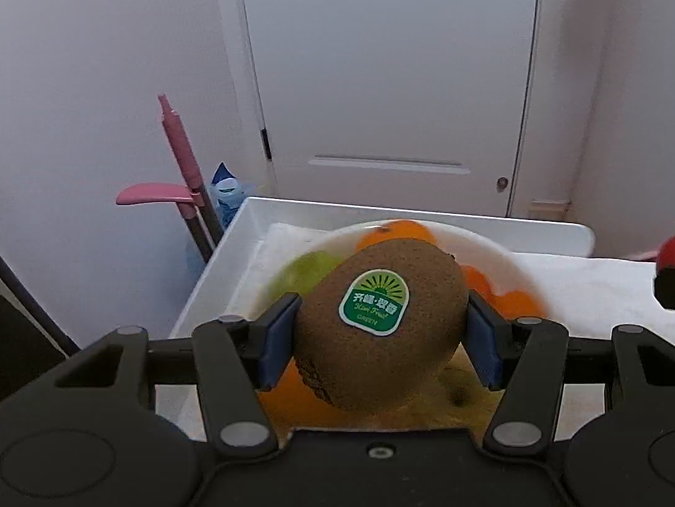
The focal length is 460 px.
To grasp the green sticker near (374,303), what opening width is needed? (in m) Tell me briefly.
Just about 0.018 metres.
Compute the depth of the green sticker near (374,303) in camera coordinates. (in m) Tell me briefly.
Depth: 0.127 metres.
